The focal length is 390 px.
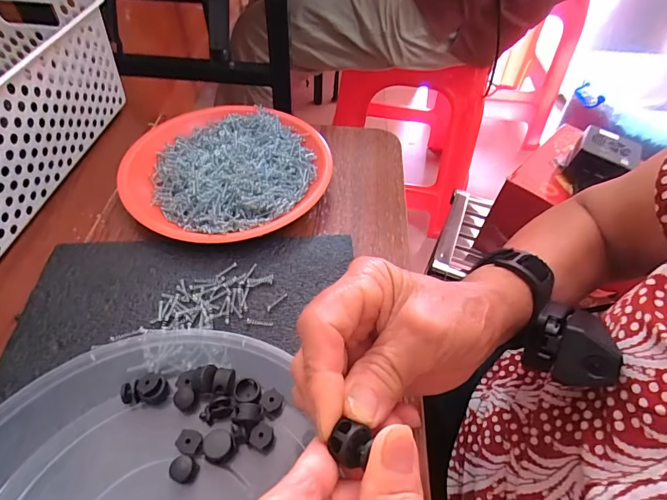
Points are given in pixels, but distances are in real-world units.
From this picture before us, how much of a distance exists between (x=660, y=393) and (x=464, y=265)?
0.436 m

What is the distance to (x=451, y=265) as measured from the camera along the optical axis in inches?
24.79

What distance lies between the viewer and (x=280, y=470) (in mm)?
236

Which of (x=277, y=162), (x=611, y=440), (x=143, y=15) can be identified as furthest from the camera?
(x=143, y=15)

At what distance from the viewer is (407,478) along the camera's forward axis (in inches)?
5.70

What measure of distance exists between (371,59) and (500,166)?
83.6cm

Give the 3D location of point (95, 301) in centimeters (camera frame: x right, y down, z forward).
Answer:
(-17.7, 3.8, 29.4)

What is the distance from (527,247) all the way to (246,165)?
245 millimetres

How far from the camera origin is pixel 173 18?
3.387 ft

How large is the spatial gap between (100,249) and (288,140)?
199 mm

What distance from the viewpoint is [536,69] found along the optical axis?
1.342 m

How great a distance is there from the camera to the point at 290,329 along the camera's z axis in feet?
0.949

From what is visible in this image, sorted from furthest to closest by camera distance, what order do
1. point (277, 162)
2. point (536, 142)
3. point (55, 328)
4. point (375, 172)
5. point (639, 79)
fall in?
point (639, 79) > point (536, 142) > point (375, 172) > point (277, 162) > point (55, 328)

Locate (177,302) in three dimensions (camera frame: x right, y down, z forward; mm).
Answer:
(-118, 40, 296)

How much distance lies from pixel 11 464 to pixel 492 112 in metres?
1.263

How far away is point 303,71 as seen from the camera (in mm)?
764

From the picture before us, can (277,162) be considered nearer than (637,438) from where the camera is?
No

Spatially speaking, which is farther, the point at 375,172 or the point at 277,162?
the point at 375,172

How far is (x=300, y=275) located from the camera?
12.60 inches

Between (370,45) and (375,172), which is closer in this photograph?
(375,172)

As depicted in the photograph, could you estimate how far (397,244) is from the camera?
359 millimetres

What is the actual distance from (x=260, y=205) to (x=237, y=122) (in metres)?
0.124

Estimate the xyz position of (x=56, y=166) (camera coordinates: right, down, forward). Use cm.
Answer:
(-25.8, -7.8, 36.6)
